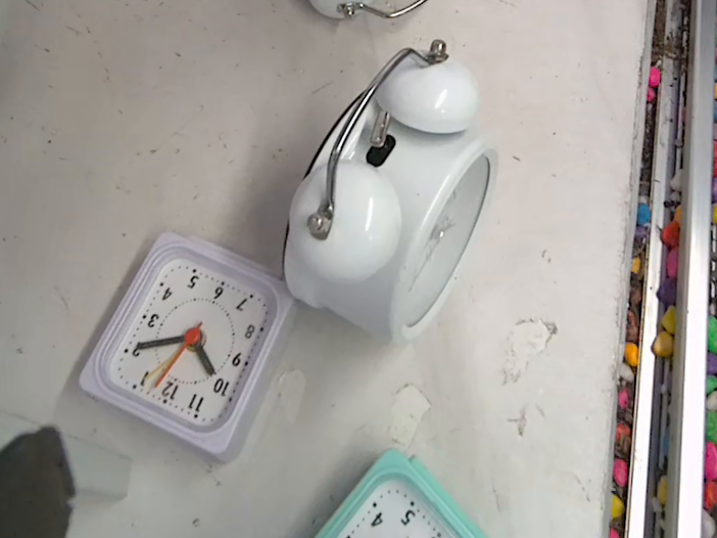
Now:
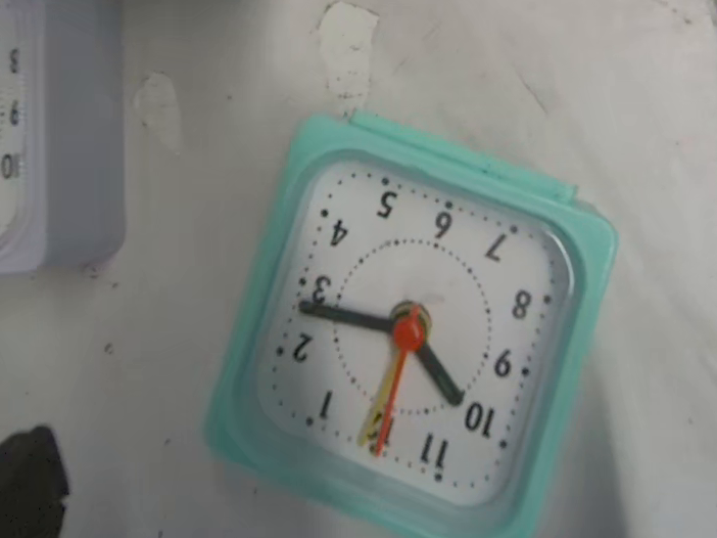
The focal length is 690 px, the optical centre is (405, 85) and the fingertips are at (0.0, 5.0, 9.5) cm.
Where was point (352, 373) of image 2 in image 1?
out of view
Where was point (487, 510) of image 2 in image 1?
out of view
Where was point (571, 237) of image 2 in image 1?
out of view
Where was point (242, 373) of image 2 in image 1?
out of view
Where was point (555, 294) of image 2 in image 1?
out of view
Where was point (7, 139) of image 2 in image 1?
[226, 371]
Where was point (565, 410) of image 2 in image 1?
out of view
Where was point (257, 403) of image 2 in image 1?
out of view
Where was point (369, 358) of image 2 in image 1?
out of view
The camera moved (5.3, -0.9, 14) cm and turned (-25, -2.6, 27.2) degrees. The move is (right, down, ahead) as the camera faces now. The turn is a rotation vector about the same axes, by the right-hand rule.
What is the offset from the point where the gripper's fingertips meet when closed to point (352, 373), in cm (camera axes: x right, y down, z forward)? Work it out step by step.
Same point in image 1: out of view, so can't triangulate
Depth by eye ≈ 12.7 cm
Right of the camera ≈ -1.0 cm
Down from the camera ≈ 5.0 cm
From the fingertips = (right, down, depth) - fingertips = (-1.0, 5.0, 12.7) - (0.0, 5.0, 9.5) = (-1.0, 0.0, 3.2) cm
Between the fingers? no
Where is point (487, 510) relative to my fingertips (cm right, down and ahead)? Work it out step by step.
Same point in image 1: out of view, so can't triangulate
Depth by eye ≈ 12.1 cm
Right of the camera ≈ 1.4 cm
Down from the camera ≈ 7.0 cm
From the fingertips = (right, down, depth) - fingertips = (1.4, 7.0, 12.1) - (0.0, 5.0, 9.5) = (1.4, 2.0, 2.6) cm
Between the fingers? no
